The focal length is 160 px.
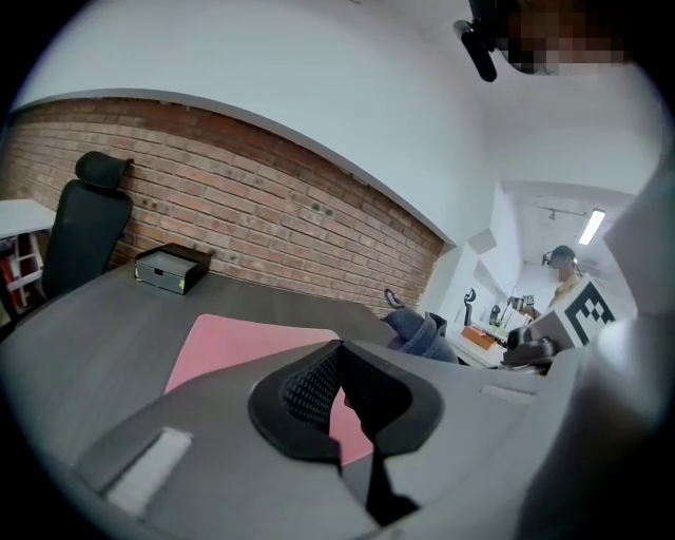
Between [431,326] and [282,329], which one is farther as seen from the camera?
[282,329]

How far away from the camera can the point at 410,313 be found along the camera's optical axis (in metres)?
0.13

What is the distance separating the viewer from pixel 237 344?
0.33 meters

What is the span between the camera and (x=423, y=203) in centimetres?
86.1

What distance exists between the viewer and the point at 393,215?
3.159 ft

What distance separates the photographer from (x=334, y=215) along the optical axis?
80.3 cm

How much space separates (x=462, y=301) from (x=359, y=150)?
1570 mm

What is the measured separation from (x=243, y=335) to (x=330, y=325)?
337 millimetres

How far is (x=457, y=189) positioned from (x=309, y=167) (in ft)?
3.50

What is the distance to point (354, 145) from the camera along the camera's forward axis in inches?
23.98

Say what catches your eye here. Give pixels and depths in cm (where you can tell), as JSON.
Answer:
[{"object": "cloth", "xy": [422, 336], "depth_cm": 11.1}, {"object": "black office chair", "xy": [84, 222]}, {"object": "box", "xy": [170, 267]}]

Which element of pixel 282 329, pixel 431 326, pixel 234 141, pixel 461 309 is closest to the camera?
pixel 431 326

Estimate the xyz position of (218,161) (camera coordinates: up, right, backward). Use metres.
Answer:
(0.448, -0.524, -0.516)

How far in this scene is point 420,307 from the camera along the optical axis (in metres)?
1.32

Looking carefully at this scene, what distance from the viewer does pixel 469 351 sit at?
0.79m

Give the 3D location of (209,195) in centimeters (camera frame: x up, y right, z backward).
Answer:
(30.0, -56.2, -53.9)

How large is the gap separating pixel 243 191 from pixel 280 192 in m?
0.17

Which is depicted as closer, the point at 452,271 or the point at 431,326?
the point at 431,326
